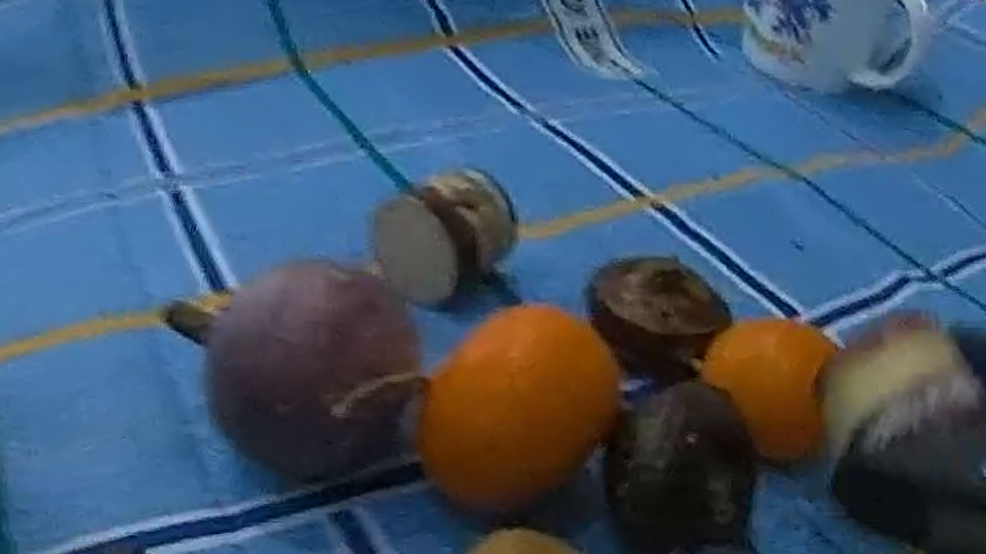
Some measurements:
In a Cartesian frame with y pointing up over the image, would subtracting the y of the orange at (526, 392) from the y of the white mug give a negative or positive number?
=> Positive.
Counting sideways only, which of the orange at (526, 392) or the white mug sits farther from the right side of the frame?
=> The orange.
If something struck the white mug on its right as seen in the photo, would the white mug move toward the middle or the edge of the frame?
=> The middle.
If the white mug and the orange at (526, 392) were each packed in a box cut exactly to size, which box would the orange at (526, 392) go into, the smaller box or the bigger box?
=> The smaller box.
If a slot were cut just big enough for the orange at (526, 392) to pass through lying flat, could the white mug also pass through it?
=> No.
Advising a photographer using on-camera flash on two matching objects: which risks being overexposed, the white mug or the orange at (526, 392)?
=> The orange.
